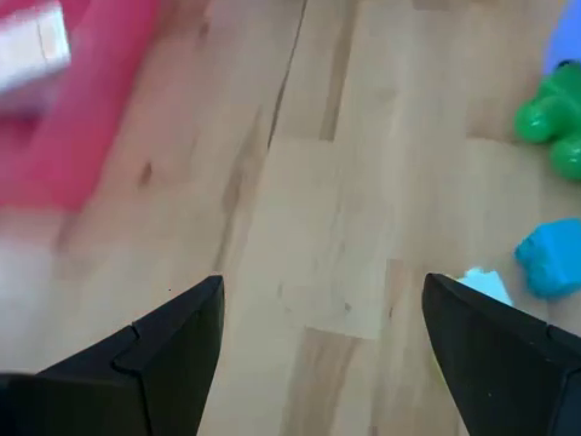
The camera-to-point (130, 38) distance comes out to 0.307 m.
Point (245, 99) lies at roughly 0.296 m from the camera.
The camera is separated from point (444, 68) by 0.288 m.
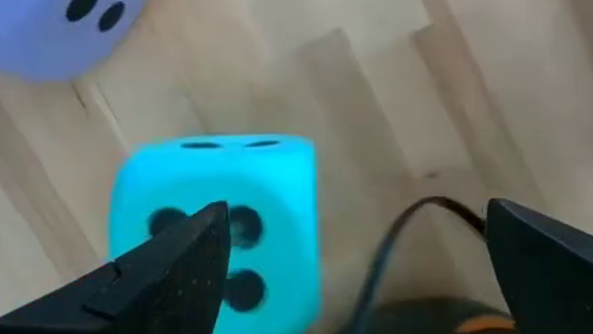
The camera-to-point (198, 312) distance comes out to 0.087 m.
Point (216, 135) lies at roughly 0.243 m from the camera.
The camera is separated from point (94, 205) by 0.254 m.
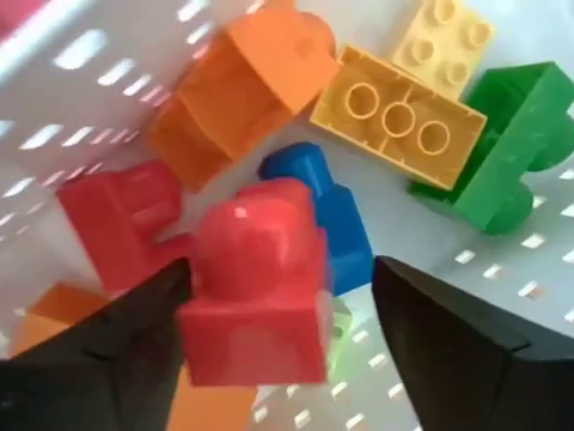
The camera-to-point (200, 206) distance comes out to 0.169 m.
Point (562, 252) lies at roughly 0.155 m from the camera.
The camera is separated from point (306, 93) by 0.116 m.
